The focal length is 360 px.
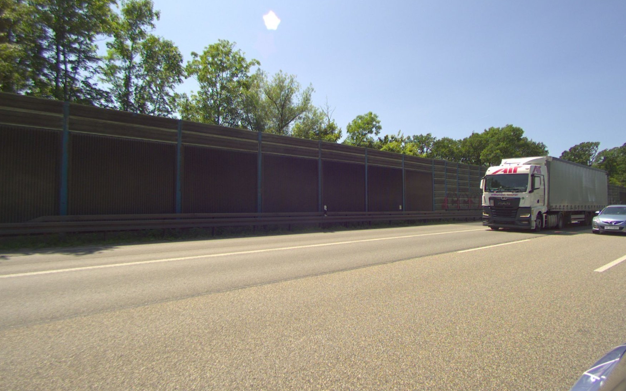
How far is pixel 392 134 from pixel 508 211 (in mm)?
13384

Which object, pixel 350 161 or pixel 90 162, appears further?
pixel 350 161

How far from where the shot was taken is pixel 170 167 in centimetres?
1473

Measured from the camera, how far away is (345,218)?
19.5m

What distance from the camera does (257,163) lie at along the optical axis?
57.7 feet

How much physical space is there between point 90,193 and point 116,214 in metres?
1.12

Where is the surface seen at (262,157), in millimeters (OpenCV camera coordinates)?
(-2551, -1808, 17747)

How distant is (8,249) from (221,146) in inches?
336

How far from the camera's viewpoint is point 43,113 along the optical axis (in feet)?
39.6

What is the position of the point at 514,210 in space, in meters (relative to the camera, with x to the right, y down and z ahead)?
(10.46, 0.78, 18.57)

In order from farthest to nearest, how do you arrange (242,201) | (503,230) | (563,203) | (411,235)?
(563,203), (503,230), (242,201), (411,235)

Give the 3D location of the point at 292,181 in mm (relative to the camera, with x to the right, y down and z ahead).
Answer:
(-1066, -688, 18861)

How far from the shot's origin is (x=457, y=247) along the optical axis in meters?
11.6

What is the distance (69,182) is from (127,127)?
9.37ft

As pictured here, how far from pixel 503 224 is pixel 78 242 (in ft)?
62.8

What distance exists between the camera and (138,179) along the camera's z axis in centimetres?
1386

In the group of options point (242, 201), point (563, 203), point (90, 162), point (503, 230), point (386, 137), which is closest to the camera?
point (90, 162)

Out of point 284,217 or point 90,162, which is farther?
point 284,217

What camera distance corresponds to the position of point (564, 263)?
28.7 feet

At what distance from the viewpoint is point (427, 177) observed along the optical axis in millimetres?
27345

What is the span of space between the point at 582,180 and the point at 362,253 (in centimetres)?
2093

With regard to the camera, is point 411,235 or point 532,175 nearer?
point 411,235

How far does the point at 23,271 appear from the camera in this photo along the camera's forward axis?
729cm
